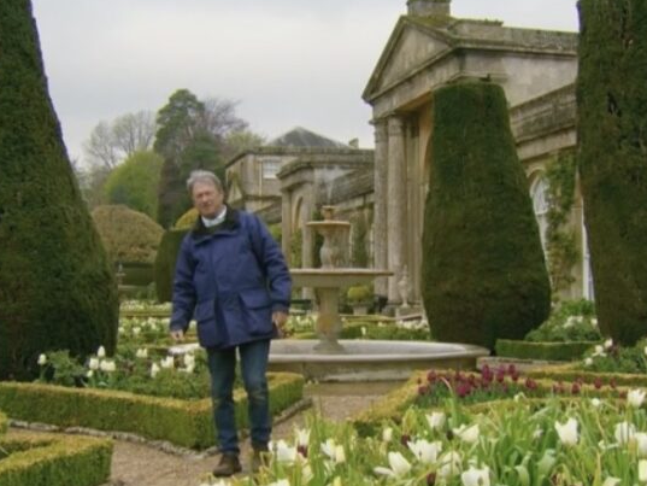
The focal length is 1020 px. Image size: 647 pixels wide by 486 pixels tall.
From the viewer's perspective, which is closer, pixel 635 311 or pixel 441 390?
pixel 441 390

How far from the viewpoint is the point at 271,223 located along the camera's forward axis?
159 feet

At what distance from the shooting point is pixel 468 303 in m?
13.2

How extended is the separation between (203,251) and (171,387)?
2012mm

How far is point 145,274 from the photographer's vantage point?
4734cm

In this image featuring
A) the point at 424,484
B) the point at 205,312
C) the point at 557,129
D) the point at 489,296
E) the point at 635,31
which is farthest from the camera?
the point at 557,129

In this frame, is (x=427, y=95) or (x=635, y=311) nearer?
(x=635, y=311)

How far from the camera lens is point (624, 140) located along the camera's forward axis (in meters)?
10.4

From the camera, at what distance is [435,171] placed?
46.0 ft

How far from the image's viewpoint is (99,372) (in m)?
8.37

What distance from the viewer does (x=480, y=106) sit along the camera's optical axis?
1381 cm

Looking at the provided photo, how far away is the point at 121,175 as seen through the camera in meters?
67.0

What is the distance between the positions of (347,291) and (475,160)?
17.1m

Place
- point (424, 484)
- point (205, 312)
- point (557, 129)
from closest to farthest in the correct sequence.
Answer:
point (424, 484), point (205, 312), point (557, 129)

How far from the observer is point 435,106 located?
14.3 m

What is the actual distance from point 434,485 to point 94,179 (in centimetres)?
7219

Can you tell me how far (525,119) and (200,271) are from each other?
19031 mm

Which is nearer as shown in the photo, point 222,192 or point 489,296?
point 222,192

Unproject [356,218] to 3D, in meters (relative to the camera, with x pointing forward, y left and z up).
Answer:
(34.42, -1.09, 0.81)

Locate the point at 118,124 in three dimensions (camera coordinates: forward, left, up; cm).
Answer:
(7605, 1531, 882)

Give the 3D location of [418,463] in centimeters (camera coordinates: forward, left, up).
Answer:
(326, -30, -70)

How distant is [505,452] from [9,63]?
712 cm

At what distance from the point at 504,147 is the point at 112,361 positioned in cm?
709
